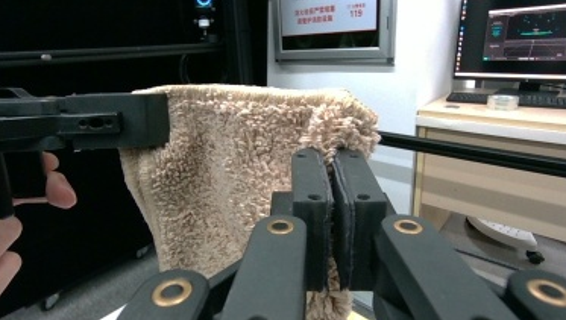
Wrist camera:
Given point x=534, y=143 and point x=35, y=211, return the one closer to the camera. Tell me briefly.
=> Closer: point x=534, y=143
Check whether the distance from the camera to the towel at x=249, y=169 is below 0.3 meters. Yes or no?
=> yes
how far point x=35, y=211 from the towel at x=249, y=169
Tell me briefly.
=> Roughly 1.54 meters in a straight line.
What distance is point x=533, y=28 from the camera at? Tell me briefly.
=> Close to 1.26 meters.
